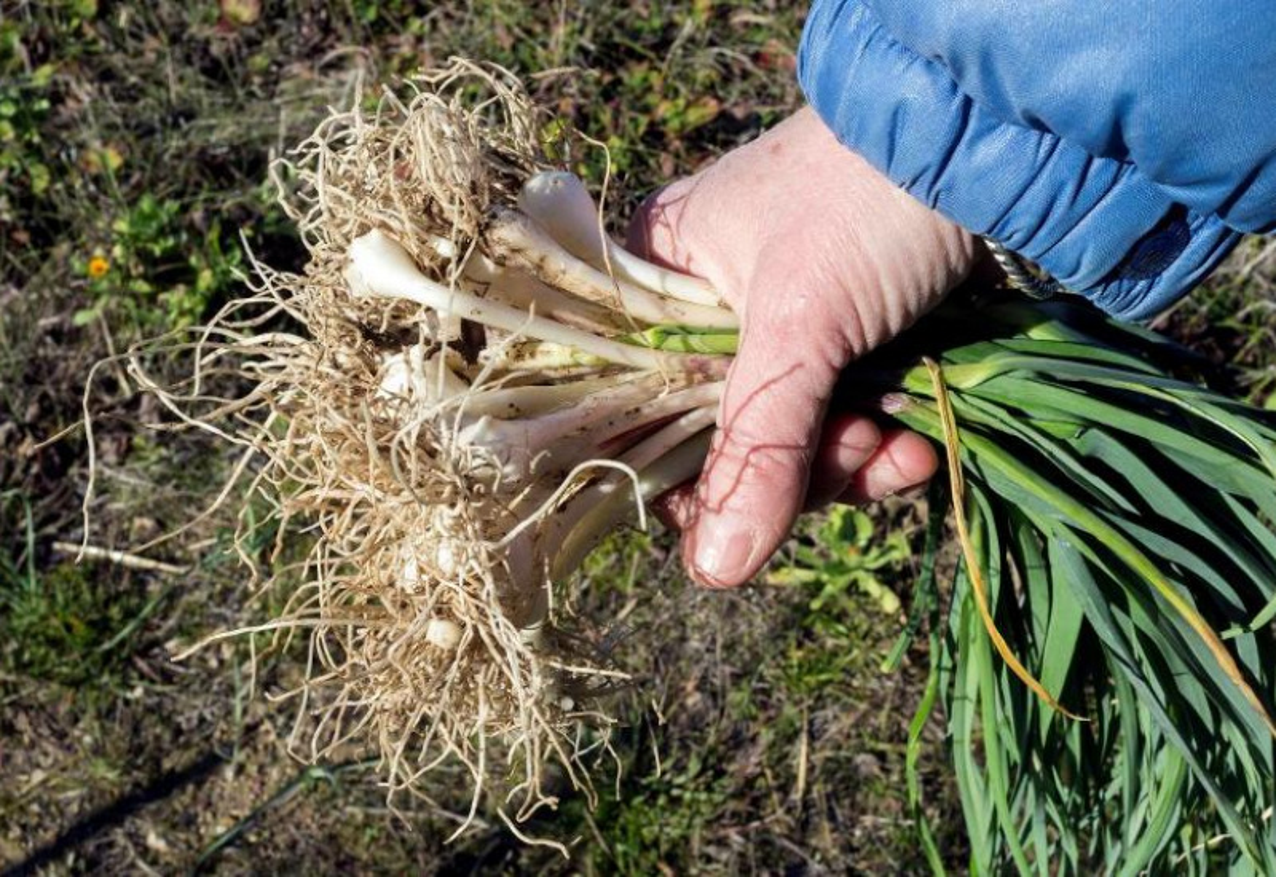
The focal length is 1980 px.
(1) Find the distance between the root located at (x=431, y=444) and the white stem located at (x=423, y=291). [metres]
Solution: About 0.036 m.
(2) If I'm looking through this camera, how far away is the white stem located at (x=423, y=291)? [metres]
Solution: About 0.436 m.
